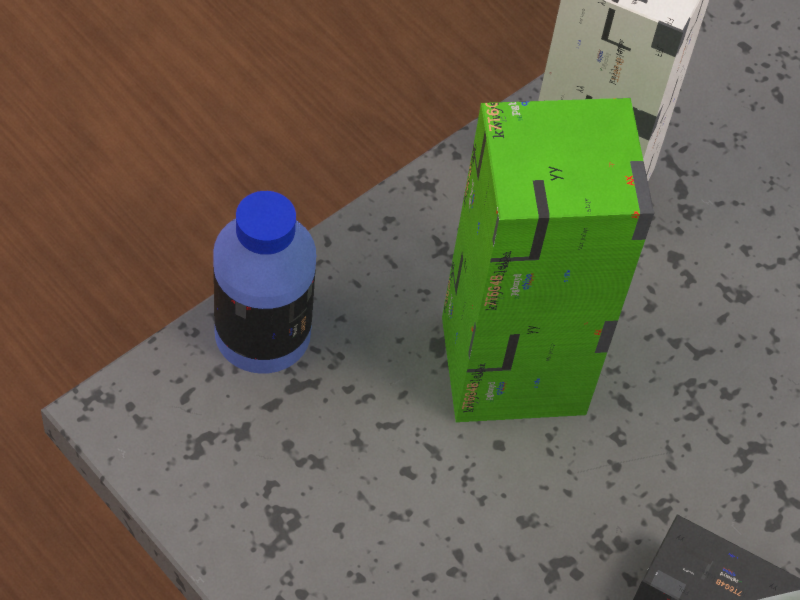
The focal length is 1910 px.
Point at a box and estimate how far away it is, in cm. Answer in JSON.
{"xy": [543, 255], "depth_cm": 89.1}
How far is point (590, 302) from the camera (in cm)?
93.2
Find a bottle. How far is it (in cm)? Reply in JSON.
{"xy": [264, 285], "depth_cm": 96.4}
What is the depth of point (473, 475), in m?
1.012
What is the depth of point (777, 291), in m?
1.088
